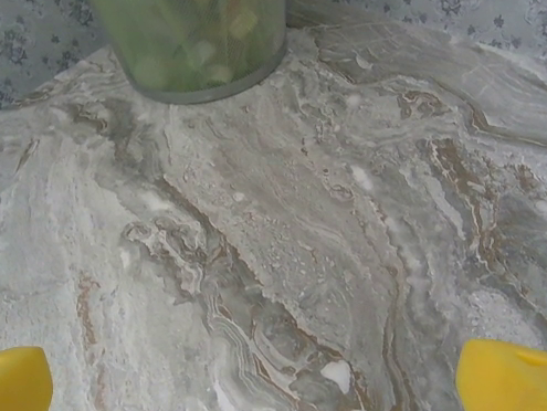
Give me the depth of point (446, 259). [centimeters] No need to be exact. Point (446, 259) sits about 34 centimetres away.
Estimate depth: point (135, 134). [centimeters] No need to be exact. The camera is 47 centimetres from point (135, 134).
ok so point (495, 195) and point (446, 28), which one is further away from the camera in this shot Point (446, 28), I'd say.
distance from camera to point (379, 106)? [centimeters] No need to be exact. Maybe 46 centimetres.
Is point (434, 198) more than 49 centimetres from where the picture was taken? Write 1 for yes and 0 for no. 0
